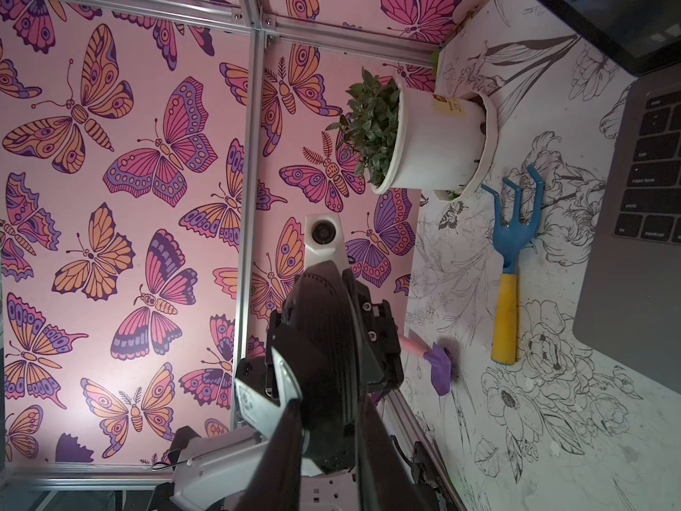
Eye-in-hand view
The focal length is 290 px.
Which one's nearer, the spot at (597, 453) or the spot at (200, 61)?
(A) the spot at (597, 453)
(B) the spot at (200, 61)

A

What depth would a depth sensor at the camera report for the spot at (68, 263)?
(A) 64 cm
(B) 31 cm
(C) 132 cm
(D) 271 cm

A

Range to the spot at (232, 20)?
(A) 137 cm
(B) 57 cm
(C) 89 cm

B

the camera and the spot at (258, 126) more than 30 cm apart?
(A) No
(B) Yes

B

